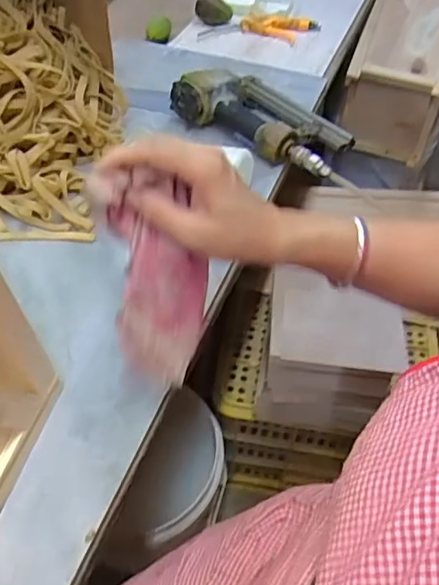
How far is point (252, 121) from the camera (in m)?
0.764
